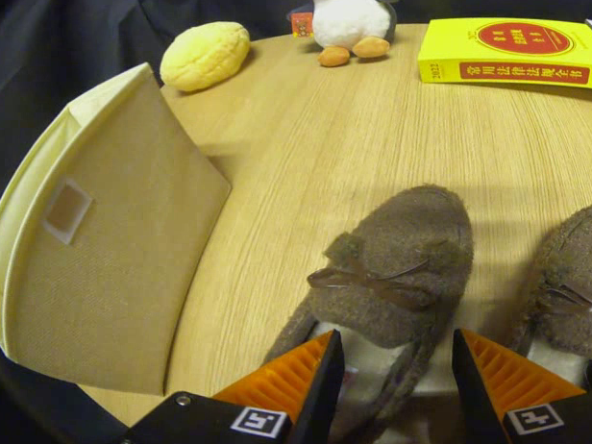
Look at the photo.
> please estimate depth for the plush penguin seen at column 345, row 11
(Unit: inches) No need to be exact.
~14 inches.
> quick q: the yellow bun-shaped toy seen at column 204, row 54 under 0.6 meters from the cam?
Yes.
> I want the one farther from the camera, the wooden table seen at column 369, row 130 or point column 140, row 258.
The wooden table seen at column 369, row 130.
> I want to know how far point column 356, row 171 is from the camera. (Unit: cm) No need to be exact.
~30 centimeters.
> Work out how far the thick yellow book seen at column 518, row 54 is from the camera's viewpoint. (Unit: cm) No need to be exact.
~25 centimeters.
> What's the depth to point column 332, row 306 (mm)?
~161 millimeters.
